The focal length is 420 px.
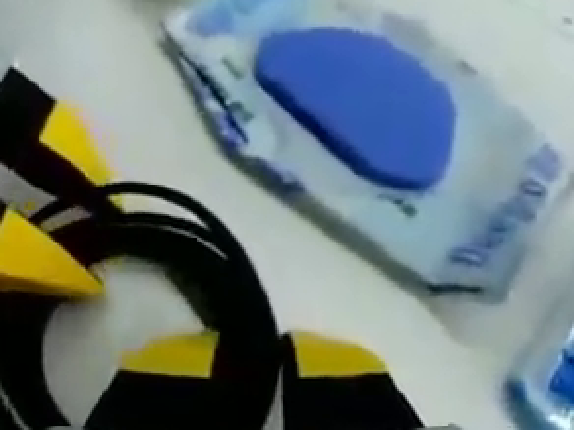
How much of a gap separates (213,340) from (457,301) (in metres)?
0.094

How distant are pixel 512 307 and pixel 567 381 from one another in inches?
1.57

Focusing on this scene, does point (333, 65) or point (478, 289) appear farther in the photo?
point (333, 65)

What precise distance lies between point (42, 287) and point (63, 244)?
0.031 metres

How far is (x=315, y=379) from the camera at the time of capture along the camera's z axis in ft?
0.277

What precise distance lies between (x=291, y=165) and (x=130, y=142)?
7.6 cm

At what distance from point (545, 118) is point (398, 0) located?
0.133 metres

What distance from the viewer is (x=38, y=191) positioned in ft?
0.529

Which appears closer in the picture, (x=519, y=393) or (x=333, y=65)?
(x=519, y=393)

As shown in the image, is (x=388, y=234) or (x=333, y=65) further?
(x=333, y=65)

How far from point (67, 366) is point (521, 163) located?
198 millimetres

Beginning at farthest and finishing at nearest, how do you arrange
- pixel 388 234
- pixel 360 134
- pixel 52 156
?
pixel 360 134 > pixel 388 234 > pixel 52 156

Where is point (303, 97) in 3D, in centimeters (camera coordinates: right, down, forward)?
(0.8, -5.3, 18.2)

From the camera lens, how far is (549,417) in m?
0.112

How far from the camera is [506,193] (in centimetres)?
15.7

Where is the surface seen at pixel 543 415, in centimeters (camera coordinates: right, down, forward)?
(8.9, 7.3, 11.3)

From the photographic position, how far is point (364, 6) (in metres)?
0.223

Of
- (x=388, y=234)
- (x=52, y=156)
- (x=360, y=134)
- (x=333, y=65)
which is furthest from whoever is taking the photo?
(x=333, y=65)

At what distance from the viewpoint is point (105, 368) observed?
126 millimetres

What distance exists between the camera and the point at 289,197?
0.168 m

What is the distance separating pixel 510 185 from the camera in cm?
15.9

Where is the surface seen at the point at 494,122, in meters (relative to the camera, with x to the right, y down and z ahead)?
(0.101, -0.041, 0.181)

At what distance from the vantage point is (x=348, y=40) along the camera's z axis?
204 mm
